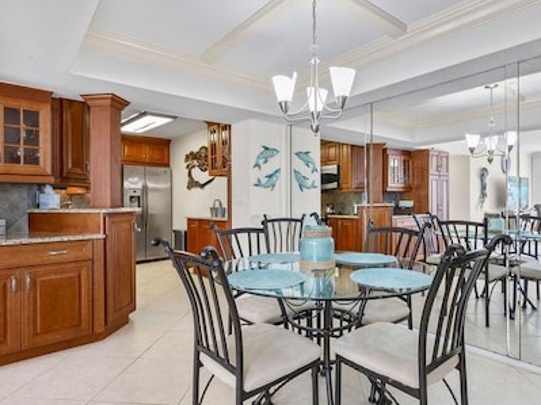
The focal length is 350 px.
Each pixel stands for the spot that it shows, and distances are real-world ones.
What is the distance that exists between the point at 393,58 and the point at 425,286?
2174mm

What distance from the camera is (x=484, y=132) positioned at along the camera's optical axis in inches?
118

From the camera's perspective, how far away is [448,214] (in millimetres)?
3332

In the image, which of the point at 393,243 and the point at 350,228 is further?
the point at 350,228

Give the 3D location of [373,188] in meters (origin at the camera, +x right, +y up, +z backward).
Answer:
(1.23, 0.17, -4.12)

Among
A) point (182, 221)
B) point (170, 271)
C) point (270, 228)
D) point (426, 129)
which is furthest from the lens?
point (182, 221)

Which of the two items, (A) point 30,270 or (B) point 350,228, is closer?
(A) point 30,270

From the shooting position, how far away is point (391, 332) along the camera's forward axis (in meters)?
1.79

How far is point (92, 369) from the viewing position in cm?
255

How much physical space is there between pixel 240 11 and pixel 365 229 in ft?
9.83

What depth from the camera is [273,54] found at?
3272 millimetres

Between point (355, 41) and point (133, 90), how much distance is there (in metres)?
2.03

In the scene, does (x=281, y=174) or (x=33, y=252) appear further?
(x=281, y=174)

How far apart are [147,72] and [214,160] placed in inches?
82.7

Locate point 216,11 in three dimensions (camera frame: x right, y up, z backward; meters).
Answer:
(-0.39, 1.40, -2.50)

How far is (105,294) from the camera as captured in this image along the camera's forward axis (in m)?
3.06

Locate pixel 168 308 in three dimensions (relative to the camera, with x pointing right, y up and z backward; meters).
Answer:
(-1.12, -1.16, -3.91)

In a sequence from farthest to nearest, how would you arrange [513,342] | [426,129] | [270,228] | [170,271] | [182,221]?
[182,221] > [170,271] > [270,228] > [426,129] > [513,342]

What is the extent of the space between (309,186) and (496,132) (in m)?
2.50

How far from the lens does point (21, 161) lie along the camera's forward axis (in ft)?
9.96

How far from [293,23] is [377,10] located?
0.64 metres

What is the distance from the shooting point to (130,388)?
89.9 inches

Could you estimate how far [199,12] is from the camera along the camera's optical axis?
252 cm
